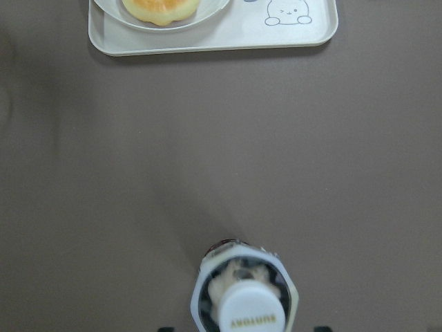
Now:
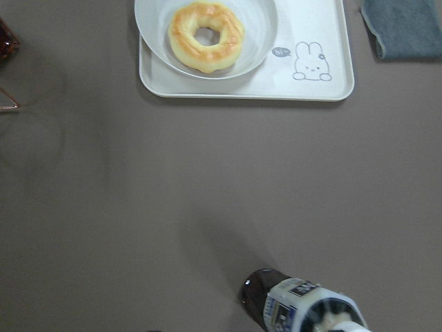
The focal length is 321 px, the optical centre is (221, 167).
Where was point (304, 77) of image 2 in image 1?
[279, 22]
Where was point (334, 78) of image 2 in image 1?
[315, 20]
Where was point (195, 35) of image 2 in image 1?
out of view
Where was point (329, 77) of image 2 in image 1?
[309, 20]
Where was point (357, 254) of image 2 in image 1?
[344, 223]
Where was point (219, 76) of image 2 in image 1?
[177, 28]
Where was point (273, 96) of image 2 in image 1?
[240, 45]
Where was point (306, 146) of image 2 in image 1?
[280, 100]
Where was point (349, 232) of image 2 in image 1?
[334, 196]
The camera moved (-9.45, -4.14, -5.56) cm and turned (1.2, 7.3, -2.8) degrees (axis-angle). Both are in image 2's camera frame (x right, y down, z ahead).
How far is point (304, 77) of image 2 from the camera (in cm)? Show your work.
Match in image 1: (279, 22)
Lens distortion: small
Without the rotation = (279, 22) rotated by (-1.2, -7.3, 2.8) degrees = (244, 34)
Disparity in x = 244 − 304 = -60 px
Pixels from centre = 244 − 221 = 23 px
Depth = (focal length × move right − pixels from centre × move ahead) ÷ disparity = (321 × (-9.45) − 23 × (-5.56)) ÷ (-60) = (-3033.45 − (-127.88)) ÷ (-60) = -2905.57 ÷ (-60) = 48.4 cm
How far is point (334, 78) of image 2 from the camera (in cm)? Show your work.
Match in image 1: (315, 20)
Lens distortion: small
Without the rotation = (315, 20) rotated by (-1.2, -7.3, 2.8) degrees = (278, 36)
Disparity in x = 278 − 334 = -56 px
Pixels from centre = 278 − 221 = 57 px
Depth = (focal length × move right − pixels from centre × move ahead) ÷ disparity = (321 × (-9.45) − 57 × (-5.56)) ÷ (-56) = (-3033.45 − (-316.92)) ÷ (-56) = -2716.53 ÷ (-56) = 48.5 cm
